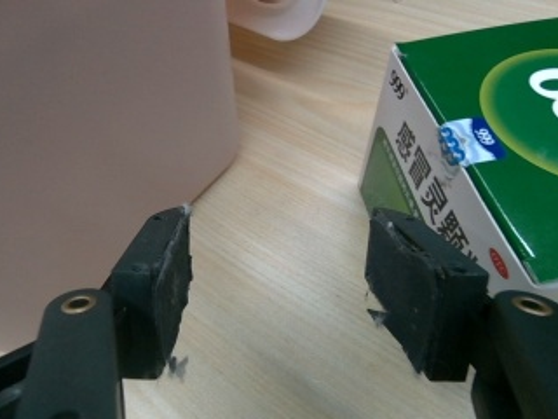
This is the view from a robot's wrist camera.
Question: How far off is the green medicine carton seen at [504, 149] from whoever took this picture? (Unit: cm)
Answer: 10.3 centimetres

Question: What's the as-the-crow-flies distance from the green medicine carton seen at [504, 149] to pixel [18, 191]? (Unit: cm)
Answer: 13.5 centimetres

Question: Range to pixel [300, 89]? (Unit: cm)
Answer: 23.0 centimetres

Question: What depth does the camera see pixel [288, 327] at? (Unit: cm)
Answer: 15.3 centimetres

Question: does pixel [363, 250] sit closer to the lens than pixel [436, 54] does
Answer: no

Question: Which sits further from the lens, pixel [398, 170] or pixel [394, 276]?
Answer: pixel [398, 170]

Question: How far does pixel [18, 191] lie from the point of view of this shot? (Unit: cm)
Answer: 10.5 centimetres

Question: what is distance between pixel [363, 250] and pixel [300, 89]
(Unit: cm)
Answer: 11.0 centimetres

